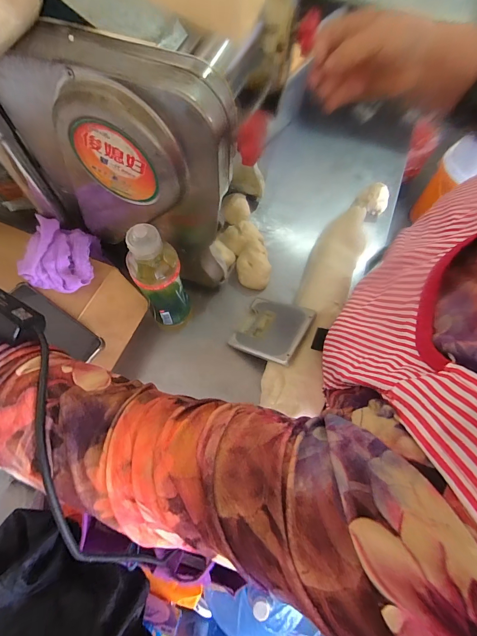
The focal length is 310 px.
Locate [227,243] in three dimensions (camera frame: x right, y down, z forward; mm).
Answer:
(-21, -148, 614)

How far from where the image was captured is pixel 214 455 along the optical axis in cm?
17.2

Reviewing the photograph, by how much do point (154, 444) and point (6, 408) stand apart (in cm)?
10.3

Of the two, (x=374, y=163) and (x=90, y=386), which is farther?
(x=374, y=163)

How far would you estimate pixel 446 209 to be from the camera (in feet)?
1.068

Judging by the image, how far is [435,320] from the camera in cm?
21.7

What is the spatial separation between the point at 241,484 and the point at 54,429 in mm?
131

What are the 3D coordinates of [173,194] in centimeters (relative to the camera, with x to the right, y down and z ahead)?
(-7.5, -14.1, 35.2)

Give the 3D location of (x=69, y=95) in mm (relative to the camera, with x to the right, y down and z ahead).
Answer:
(-153, -202, 280)

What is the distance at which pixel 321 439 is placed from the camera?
16.8 centimetres

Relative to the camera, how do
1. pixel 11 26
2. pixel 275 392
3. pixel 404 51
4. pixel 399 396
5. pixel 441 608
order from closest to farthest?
pixel 441 608
pixel 399 396
pixel 11 26
pixel 404 51
pixel 275 392

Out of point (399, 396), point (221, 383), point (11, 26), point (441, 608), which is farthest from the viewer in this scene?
point (221, 383)

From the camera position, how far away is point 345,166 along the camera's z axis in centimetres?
73.8

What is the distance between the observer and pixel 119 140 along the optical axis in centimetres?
30.3

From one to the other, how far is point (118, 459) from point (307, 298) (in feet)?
1.345

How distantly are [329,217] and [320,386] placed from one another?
414 millimetres

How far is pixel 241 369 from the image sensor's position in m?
0.539

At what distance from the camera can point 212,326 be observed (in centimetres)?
56.2

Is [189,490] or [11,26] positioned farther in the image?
[11,26]

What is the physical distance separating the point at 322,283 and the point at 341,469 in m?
0.437

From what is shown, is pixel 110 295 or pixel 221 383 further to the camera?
pixel 221 383

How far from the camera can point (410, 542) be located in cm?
11.5

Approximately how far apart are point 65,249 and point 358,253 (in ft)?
1.703
